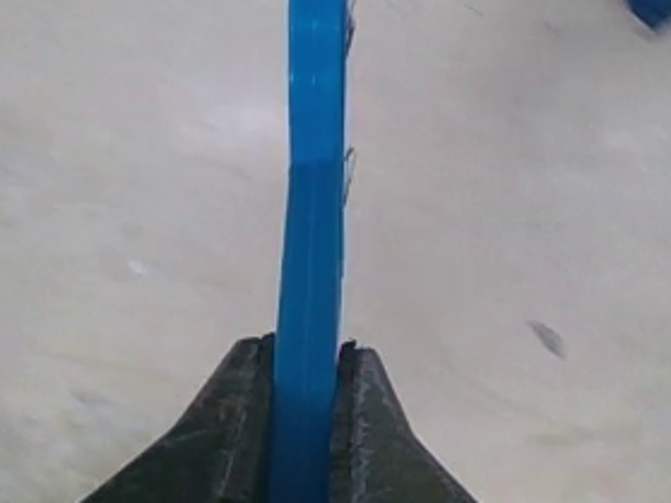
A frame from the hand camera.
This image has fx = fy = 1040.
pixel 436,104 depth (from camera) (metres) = 0.323
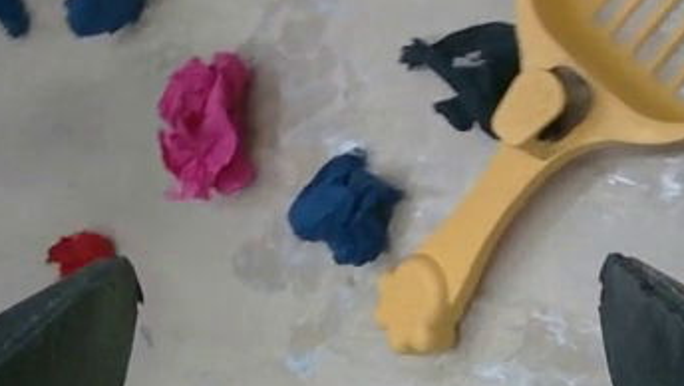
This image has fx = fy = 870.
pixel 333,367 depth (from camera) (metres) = 0.393
